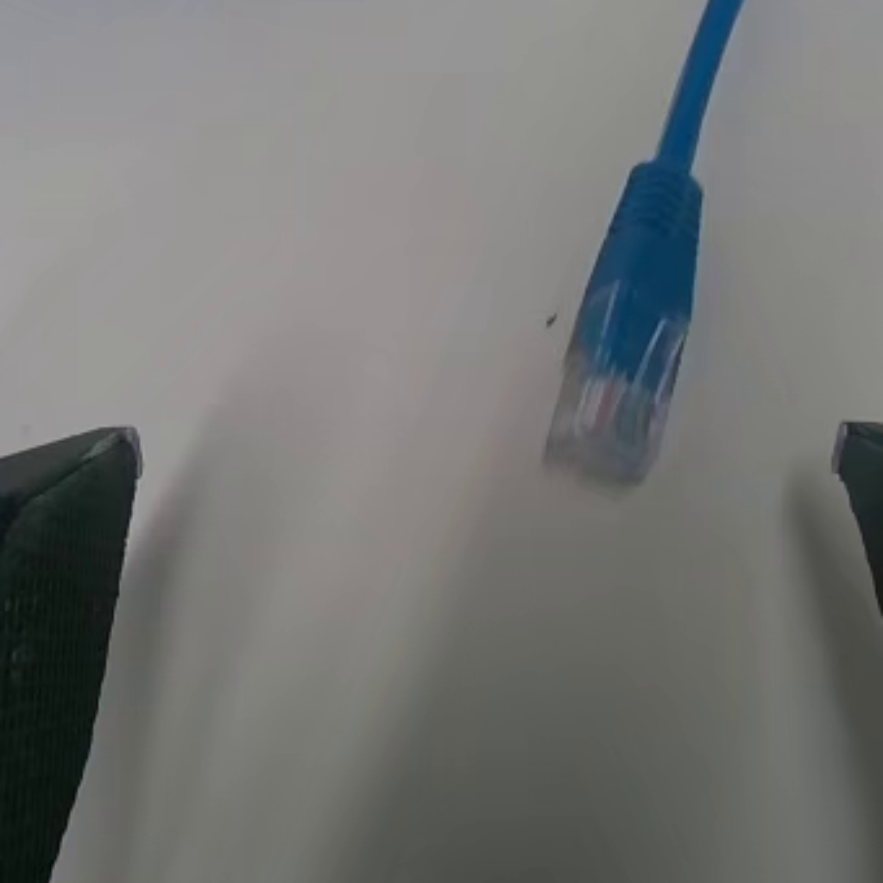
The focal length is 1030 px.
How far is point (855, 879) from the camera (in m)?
0.098
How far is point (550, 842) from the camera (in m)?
0.105
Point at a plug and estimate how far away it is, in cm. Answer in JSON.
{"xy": [635, 304], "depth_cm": 11.9}
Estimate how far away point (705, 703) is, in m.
0.109
